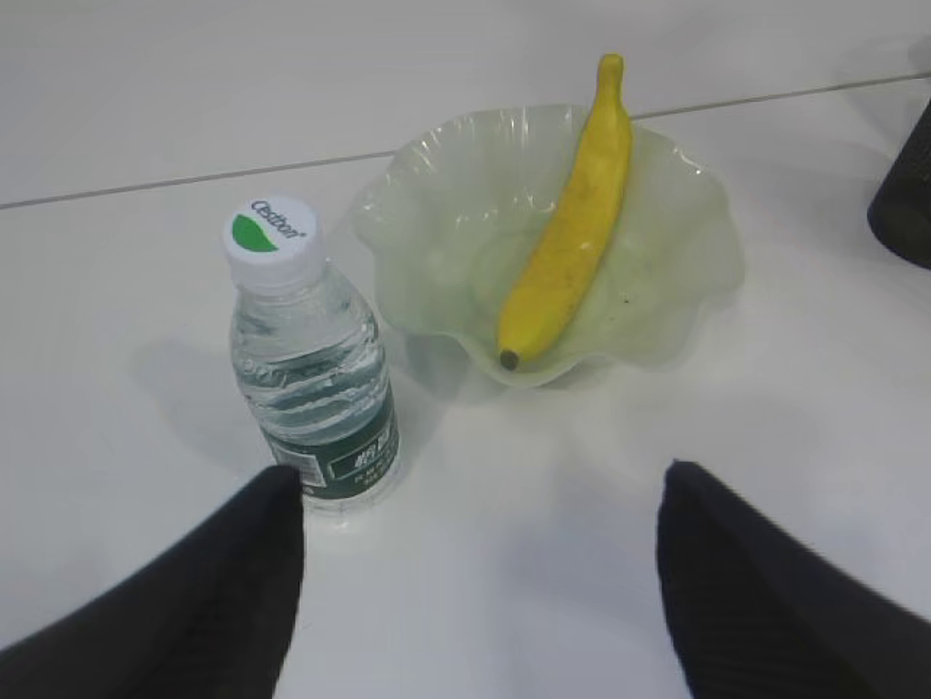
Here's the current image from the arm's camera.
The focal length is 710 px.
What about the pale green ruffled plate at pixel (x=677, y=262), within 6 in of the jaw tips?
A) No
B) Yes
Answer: A
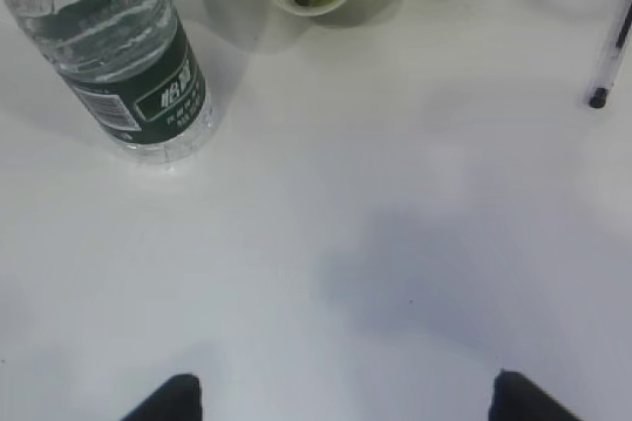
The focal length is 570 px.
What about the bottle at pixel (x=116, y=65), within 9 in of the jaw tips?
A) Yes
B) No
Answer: A
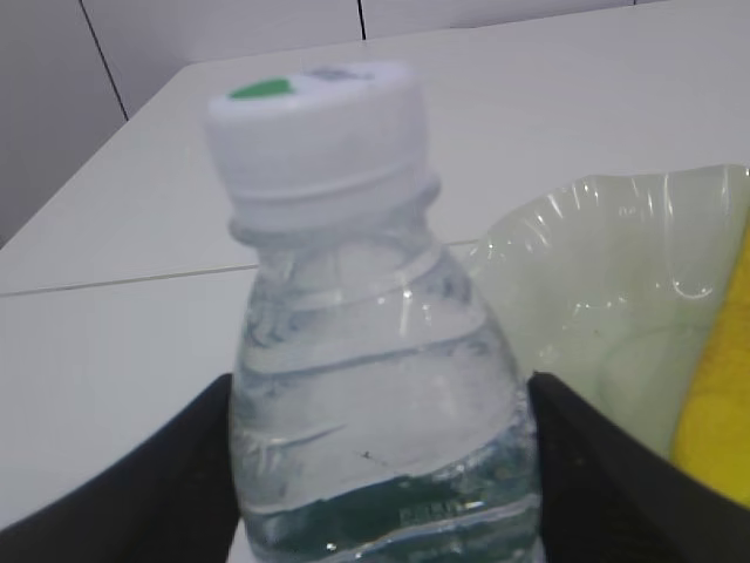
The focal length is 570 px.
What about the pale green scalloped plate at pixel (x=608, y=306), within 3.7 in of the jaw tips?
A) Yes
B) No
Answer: B
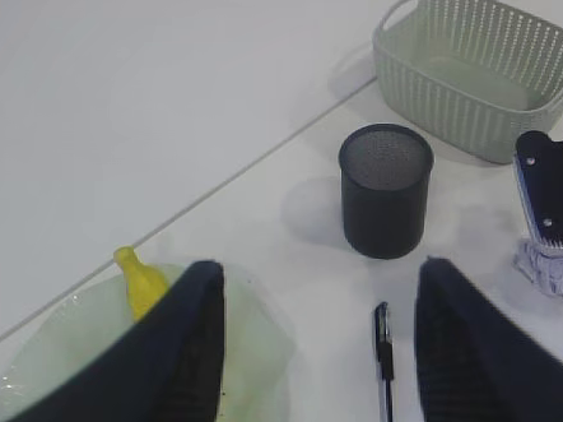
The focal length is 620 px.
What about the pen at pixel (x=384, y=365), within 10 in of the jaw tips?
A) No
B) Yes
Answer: A
